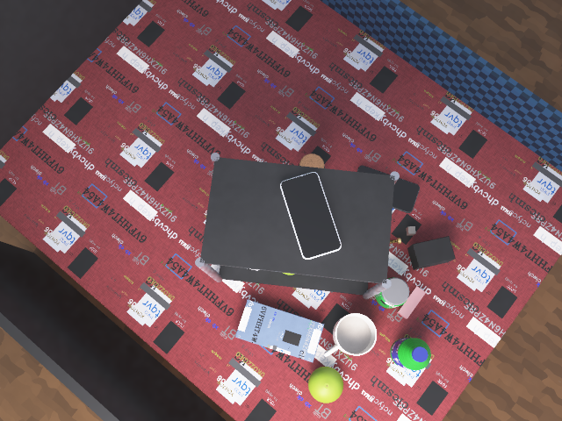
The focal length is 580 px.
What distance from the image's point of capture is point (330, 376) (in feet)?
4.135

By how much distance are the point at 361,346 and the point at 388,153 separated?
47.2cm

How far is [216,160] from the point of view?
44.54 inches

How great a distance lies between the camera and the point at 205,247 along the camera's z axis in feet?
3.591

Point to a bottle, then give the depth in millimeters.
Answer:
(410, 353), 1193 millimeters

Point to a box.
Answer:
(279, 331)

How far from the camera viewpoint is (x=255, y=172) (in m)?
1.125

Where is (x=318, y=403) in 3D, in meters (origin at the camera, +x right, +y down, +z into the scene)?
(0.084, 0.435, 1.312)

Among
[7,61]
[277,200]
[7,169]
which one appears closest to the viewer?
[277,200]

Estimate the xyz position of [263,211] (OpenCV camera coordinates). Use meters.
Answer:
(-0.032, 0.002, 1.108)

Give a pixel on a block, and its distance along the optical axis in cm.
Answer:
[411,303], 134.1 cm

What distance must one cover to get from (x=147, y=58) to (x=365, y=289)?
803 millimetres

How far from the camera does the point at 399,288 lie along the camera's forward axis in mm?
1268

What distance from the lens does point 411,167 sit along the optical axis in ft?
4.687

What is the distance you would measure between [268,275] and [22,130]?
721mm

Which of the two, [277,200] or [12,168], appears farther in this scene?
[12,168]

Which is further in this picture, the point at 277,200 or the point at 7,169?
the point at 7,169

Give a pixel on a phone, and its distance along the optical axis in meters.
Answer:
(310, 216), 1.096 meters

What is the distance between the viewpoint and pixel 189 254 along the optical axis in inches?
54.78

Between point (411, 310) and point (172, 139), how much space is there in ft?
2.325

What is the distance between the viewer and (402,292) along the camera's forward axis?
1.266 meters
